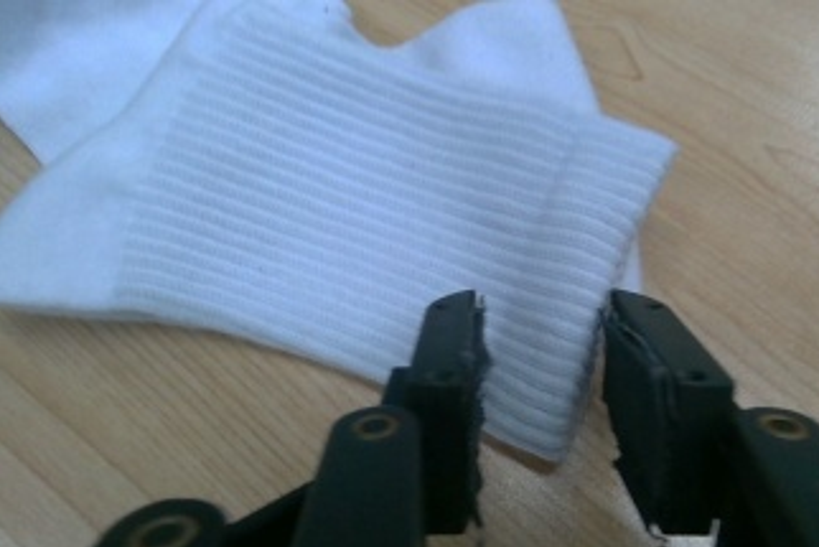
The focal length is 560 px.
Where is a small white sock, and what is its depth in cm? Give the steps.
Pixel: (319, 184)
Edges: (280, 345), (363, 40)
Apparent size = sqrt((363 - 280)^2 + (345 - 40)^2) = 316 px
Real size: about 7.3 cm
Depth = focal length * real size / apparent size = 560 * 7.3 / 316 = 12.9 cm
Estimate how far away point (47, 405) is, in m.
0.120
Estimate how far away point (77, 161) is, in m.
0.126
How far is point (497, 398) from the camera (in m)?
0.115
